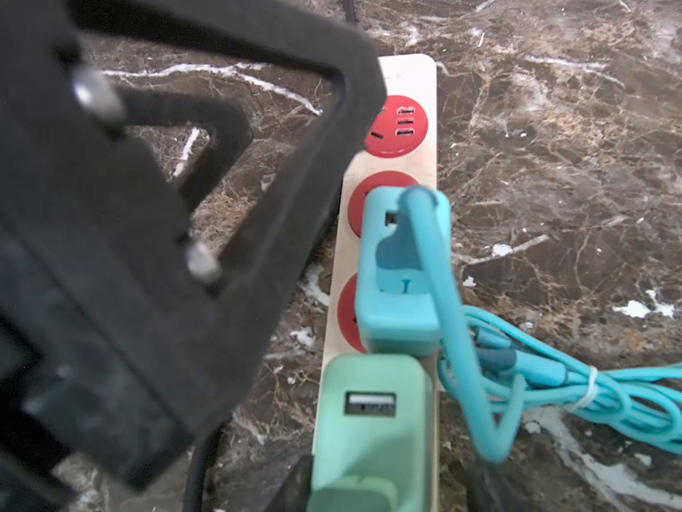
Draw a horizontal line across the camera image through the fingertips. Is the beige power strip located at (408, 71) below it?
No.

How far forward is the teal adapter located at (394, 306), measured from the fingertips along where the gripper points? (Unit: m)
0.015 metres.

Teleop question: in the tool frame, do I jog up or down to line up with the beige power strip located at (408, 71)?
Up.

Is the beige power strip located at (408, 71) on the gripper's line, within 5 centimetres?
No.

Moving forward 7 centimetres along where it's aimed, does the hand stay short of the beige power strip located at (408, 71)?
Yes.

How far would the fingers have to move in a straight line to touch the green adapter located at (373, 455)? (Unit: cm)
2.2 centimetres.

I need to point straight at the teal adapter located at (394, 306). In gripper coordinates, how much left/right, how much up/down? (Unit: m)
0.001 metres left, 0.040 metres up.

